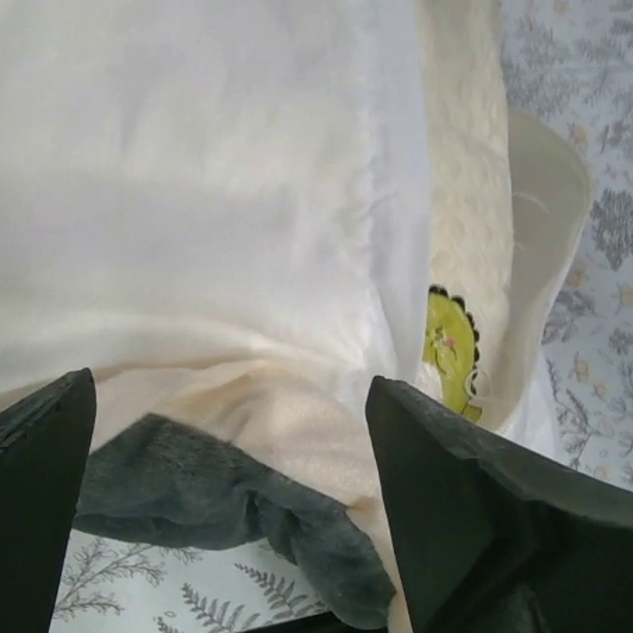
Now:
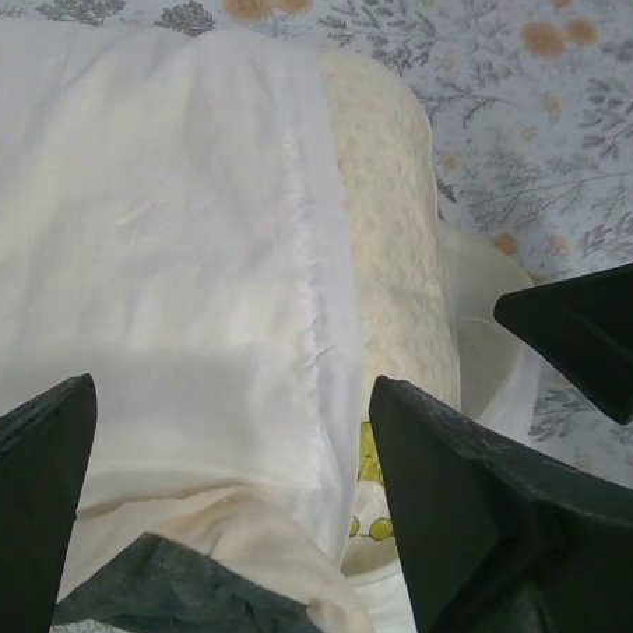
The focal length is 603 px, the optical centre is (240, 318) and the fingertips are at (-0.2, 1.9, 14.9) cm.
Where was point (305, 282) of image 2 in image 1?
[364, 109]
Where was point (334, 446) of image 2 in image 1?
[389, 317]
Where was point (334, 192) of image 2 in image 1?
[403, 0]
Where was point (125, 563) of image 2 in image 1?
[113, 451]
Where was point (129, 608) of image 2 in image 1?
[103, 507]
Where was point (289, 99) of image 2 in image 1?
out of view
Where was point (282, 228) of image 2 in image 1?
[340, 35]
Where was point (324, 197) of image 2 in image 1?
[392, 5]
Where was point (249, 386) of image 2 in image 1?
[286, 234]
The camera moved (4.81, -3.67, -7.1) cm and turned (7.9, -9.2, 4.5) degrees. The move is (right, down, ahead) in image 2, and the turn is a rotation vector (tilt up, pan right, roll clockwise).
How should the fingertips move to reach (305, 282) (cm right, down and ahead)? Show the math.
Match in image 1: (364, 109)
Lens distortion: small
Without the rotation = (364, 109) rotated by (-7.9, 9.2, -4.5) degrees = (448, 179)
Shift in x = 448 - 305 = 143 px
Pixels from centre = 448 - 240 = 208 px
Depth = (focal length × move right - pixels from centre × move ahead) / shift = (603 × 4.81 - 208 × (-7.1)) / 143 = (2900.43 - (-1476.8)) / 143 = 4377.23 / 143 = 30.6 cm
Right of the camera = (x - centre x) × depth / focal length = (305 - 240) × 30.6 / 603 = 3.3 cm
Down from the camera = (y - centre y) × depth / focal length = (282 - 318) × 30.6 / 603 = -1.8 cm
Offset = (right, down, depth) - fingertips = (3.3, -1.8, 30.6) - (-0.2, 1.9, 14.9) = (3.5, -3.7, 15.7) cm
Would the fingertips close on that exact spot? no
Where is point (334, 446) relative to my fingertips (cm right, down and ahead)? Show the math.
Match in image 1: (389, 317)
Lens distortion: small
Without the rotation = (389, 317) rotated by (-7.9, 9.2, -4.5) degrees = (502, 387)
Shift in x = 502 - 334 = 168 px
Pixels from centre = 502 - 240 = 262 px
Depth = (focal length × move right - pixels from centre × move ahead) / shift = (603 × 4.81 - 262 × (-7.1)) / 168 = (2900.43 - (-1860.2)) / 168 = 4760.63 / 168 = 28.3 cm
Right of the camera = (x - centre x) × depth / focal length = (334 - 240) × 28.3 / 603 = 4.4 cm
Down from the camera = (y - centre y) × depth / focal length = (446 - 318) × 28.3 / 603 = 6.0 cm
Offset = (right, down, depth) - fingertips = (4.4, 6.0, 28.3) - (-0.2, 1.9, 14.9) = (4.6, 4.1, 13.4) cm
Would the fingertips close on that exact spot? no
